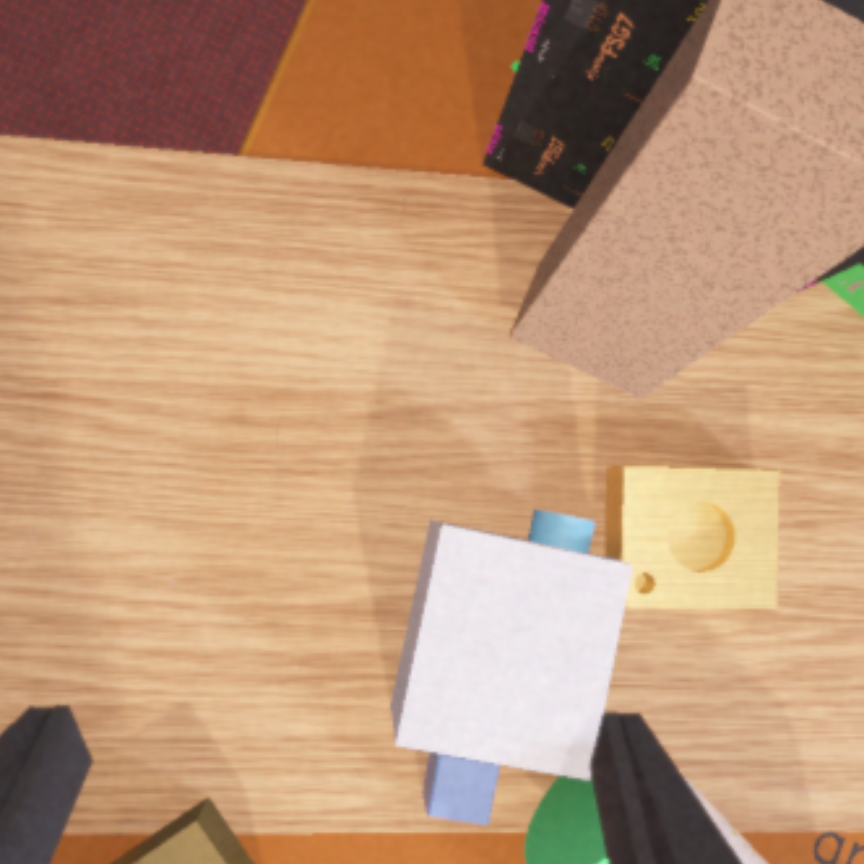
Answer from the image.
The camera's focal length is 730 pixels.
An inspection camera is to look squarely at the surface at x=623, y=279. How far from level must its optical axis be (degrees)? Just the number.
12
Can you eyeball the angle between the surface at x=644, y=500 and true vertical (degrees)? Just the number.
90
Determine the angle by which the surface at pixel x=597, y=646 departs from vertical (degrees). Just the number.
90
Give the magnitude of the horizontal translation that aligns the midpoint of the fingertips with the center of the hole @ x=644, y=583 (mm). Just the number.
114
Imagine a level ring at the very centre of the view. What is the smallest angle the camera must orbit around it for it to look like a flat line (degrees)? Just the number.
83
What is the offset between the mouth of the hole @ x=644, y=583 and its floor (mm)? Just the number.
11
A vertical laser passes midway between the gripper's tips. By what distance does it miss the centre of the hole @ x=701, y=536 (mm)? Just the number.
139
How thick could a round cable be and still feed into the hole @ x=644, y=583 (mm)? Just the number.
9
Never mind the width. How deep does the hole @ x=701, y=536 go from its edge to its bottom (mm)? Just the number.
7
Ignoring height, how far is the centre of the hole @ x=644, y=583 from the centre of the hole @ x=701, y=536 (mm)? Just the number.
30
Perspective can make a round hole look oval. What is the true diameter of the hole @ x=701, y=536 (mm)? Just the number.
28
